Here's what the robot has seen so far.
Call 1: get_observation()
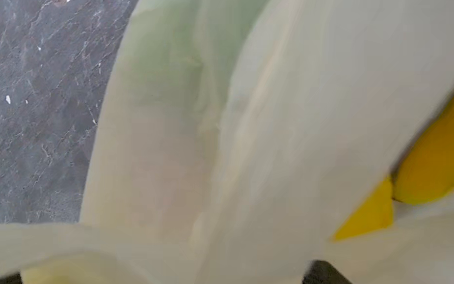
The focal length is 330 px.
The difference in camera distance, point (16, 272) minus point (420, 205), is -7cm.
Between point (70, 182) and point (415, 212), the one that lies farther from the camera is point (70, 182).
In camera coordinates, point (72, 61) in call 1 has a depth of 28cm.
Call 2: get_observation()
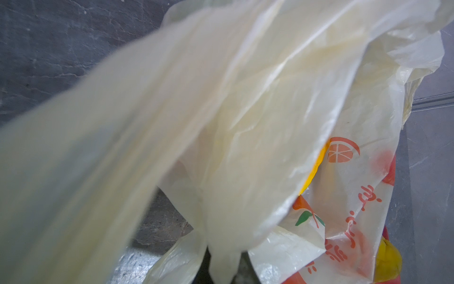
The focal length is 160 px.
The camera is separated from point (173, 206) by 14cm.
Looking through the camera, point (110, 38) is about 13cm away.
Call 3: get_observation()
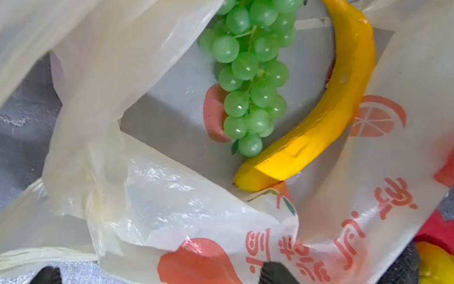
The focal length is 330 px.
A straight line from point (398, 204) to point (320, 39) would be 15cm long.
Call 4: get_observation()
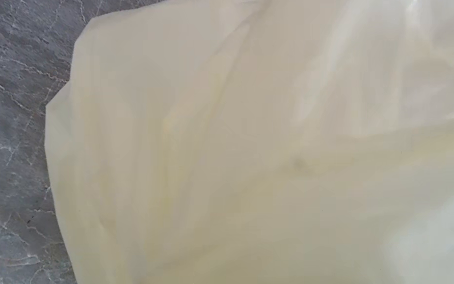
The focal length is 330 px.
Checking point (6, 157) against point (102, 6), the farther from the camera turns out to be point (102, 6).
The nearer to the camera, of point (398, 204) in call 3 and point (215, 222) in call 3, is point (215, 222) in call 3.
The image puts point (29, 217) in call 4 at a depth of 15cm.
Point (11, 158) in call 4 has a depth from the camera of 14cm.
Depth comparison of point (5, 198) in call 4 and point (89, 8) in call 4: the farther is point (89, 8) in call 4.
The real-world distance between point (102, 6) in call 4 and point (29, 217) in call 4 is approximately 11cm.
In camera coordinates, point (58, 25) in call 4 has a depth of 16cm.
